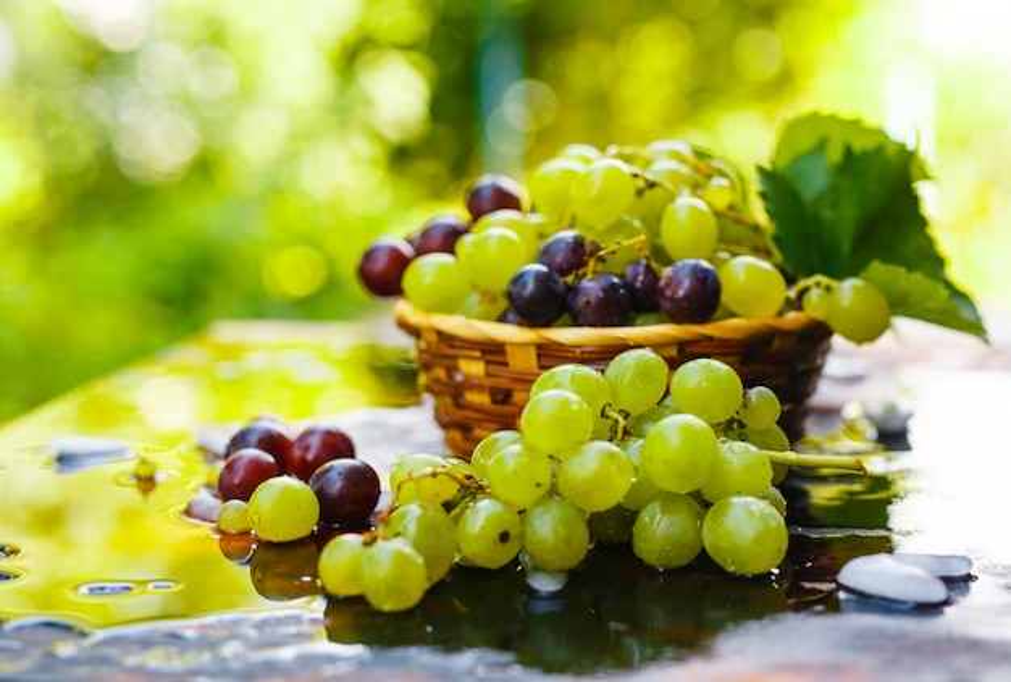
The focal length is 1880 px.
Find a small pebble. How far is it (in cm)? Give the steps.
Pixel: (892, 580)
Edges: (842, 569), (947, 593)
Size in pixels = √((947 − 842)² + (593 − 569)²) = 108 px
True size ≈ 2.6 cm
Depth = focal length × true size / size in pixels = 1880 × 2.6 / 108 = 45.3 cm
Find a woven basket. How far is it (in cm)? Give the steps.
Pixel: (520, 354)
Edges: (420, 370), (827, 351)
Size in pixels = √((827 − 420)² + (370 − 351)²) = 407 px
True size ≈ 12.4 cm
Depth = focal length × true size / size in pixels = 1880 × 12.4 / 407 = 57.3 cm
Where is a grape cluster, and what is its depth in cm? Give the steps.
Pixel: (611, 248)
Edges: (373, 243), (882, 296)
Size in pixels = √((882 − 373)² + (296 − 243)²) = 512 px
True size ≈ 15.7 cm
Depth = focal length × true size / size in pixels = 1880 × 15.7 / 512 = 57.6 cm
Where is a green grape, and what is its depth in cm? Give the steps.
Pixel: (745, 535)
Edges: (706, 517), (785, 553)
Size in pixels = √((785 − 706)² + (553 − 517)²) = 87 px
True size ≈ 2.2 cm
Depth = focal length × true size / size in pixels = 1880 × 2.2 / 87 = 47.5 cm
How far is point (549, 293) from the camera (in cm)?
55.1
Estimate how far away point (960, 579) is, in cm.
46.6
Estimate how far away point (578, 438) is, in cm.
46.9
